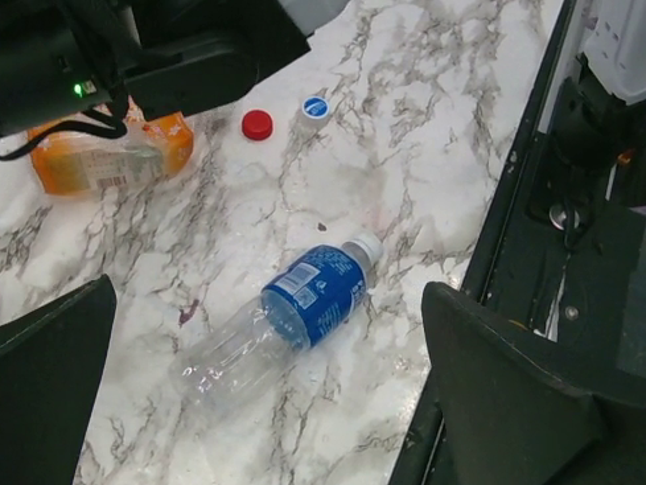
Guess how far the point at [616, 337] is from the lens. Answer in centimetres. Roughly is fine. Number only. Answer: 48
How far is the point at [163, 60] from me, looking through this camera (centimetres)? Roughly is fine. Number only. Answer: 20
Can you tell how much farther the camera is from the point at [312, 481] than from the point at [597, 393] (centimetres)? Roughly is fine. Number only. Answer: 33
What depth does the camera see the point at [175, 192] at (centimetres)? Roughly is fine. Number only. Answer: 49
